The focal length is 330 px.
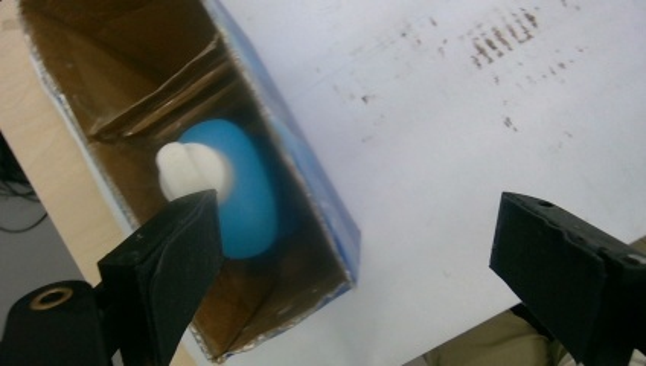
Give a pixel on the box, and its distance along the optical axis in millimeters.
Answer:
[305, 176], 188 millimeters

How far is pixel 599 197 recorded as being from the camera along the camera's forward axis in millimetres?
323

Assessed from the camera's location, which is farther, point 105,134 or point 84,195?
point 84,195

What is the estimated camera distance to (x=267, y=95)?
0.218 m

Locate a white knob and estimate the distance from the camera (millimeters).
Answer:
(189, 166), 151 millimeters

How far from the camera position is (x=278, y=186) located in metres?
0.205

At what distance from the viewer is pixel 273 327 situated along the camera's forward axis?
0.192m

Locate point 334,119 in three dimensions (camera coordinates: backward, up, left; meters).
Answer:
(-0.344, 0.066, -0.011)

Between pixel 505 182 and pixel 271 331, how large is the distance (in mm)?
269

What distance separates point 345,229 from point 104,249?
0.315 meters

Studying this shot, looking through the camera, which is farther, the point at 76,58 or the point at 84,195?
the point at 84,195

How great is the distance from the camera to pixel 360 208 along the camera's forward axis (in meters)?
0.343

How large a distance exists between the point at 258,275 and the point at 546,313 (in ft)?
0.810

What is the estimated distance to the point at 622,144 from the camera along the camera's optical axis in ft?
1.051

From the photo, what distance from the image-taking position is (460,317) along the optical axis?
336 mm

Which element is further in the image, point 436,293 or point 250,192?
point 436,293

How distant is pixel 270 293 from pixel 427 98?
242 mm

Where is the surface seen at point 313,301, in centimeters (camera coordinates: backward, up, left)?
(-19.4, -6.9, 0.6)

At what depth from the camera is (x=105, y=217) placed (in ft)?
1.271
